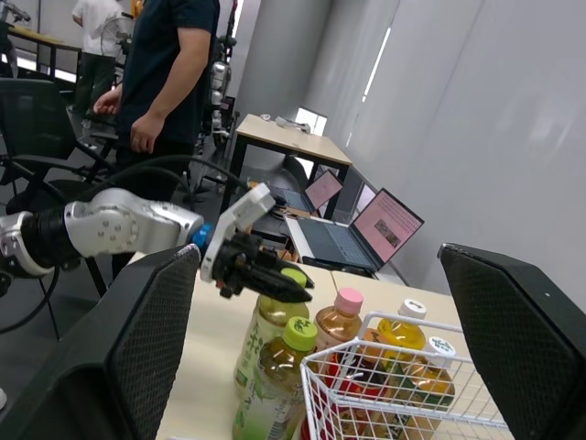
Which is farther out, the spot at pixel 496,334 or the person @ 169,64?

The person @ 169,64.

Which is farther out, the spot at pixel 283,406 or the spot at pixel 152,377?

The spot at pixel 283,406.

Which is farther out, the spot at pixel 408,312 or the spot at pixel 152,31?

The spot at pixel 152,31.

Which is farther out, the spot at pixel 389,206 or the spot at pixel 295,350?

The spot at pixel 389,206.

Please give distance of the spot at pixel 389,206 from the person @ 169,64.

82.4 cm.

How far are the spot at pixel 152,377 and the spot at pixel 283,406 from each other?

30.5 cm.

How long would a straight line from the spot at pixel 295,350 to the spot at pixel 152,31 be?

99.8 cm.

